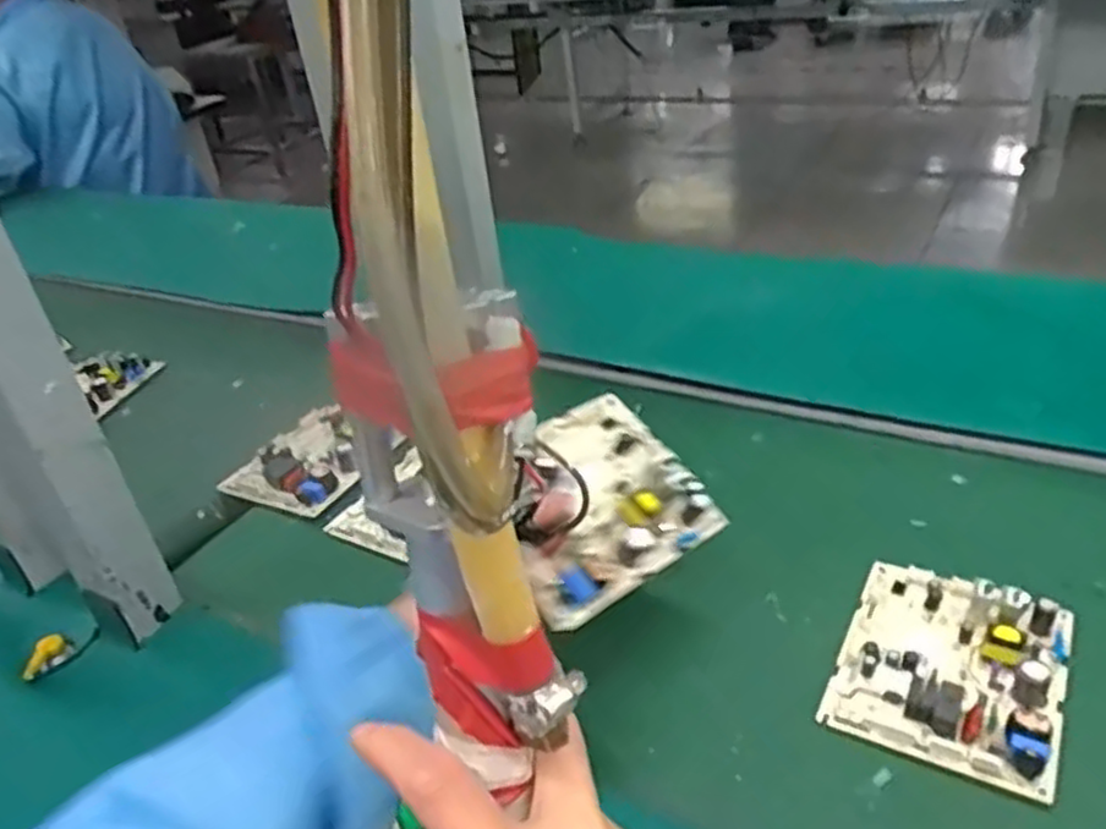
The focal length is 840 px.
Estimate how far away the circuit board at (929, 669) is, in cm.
49.8
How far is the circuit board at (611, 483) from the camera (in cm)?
52.0
